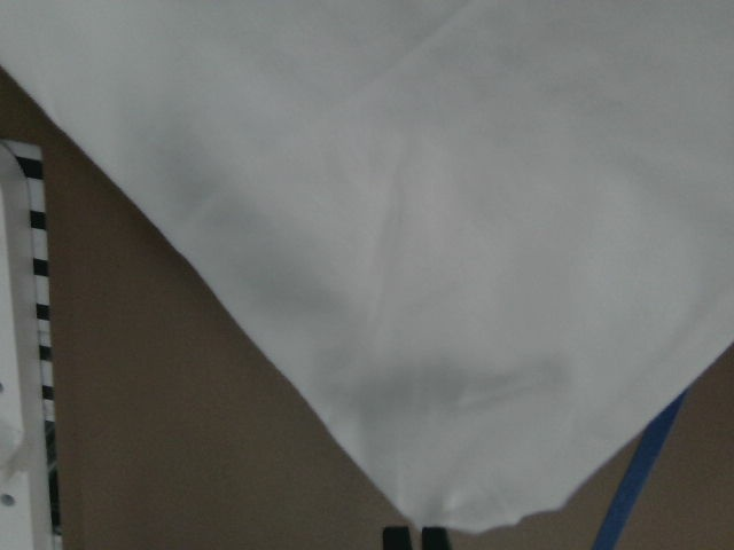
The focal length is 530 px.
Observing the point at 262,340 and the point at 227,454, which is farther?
the point at 227,454

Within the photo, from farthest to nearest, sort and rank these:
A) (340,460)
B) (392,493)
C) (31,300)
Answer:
(340,460) → (31,300) → (392,493)

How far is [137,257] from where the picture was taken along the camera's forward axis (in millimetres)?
208

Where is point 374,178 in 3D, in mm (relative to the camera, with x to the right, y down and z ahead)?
(2, -34, 187)

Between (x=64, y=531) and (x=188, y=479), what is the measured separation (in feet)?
0.242

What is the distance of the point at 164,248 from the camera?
206mm

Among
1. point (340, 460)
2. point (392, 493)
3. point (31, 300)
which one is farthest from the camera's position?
point (340, 460)

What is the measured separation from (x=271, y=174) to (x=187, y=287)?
62mm

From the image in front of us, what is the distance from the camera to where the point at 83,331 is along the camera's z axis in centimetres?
22.0

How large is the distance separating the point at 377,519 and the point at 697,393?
15.1 cm

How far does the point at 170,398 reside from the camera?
0.753ft

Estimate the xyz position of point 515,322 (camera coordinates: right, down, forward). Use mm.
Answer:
(55, 18, 198)

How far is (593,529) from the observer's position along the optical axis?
24.7cm

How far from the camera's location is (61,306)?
0.216 metres

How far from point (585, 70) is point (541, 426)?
0.421 feet

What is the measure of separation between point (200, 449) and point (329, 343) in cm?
9.3

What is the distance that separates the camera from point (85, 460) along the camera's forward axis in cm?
24.3

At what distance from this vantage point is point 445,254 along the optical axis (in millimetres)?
193

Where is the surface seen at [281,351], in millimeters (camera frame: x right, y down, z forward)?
(-32, 28, 193)

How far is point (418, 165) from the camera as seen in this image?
186 mm

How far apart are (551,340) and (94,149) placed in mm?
178

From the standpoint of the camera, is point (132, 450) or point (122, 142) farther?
point (132, 450)
